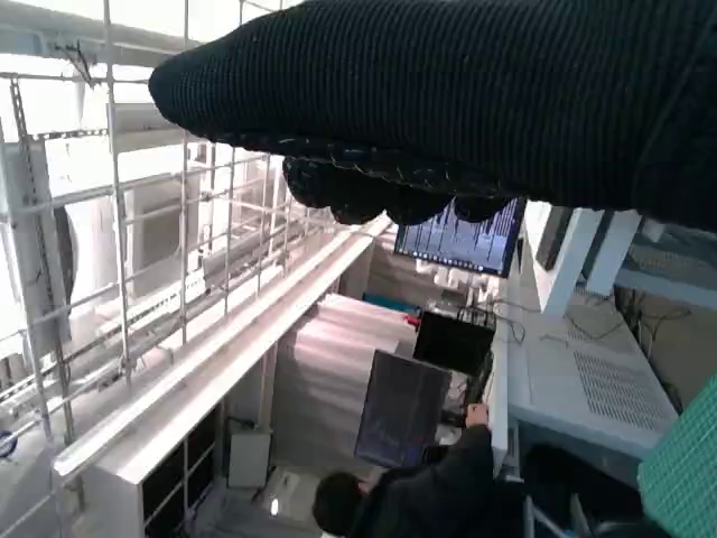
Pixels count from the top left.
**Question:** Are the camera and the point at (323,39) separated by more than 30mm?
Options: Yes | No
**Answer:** Yes

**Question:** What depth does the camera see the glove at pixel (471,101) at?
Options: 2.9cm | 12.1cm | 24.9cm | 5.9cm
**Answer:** 5.9cm

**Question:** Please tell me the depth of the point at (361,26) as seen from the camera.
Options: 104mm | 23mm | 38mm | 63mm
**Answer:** 63mm

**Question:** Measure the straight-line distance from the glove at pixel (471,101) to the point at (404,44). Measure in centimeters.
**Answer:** 1.2cm

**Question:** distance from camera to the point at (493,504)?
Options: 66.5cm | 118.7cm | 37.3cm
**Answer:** 118.7cm

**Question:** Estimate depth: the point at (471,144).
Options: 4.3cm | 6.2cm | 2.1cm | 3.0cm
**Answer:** 6.2cm

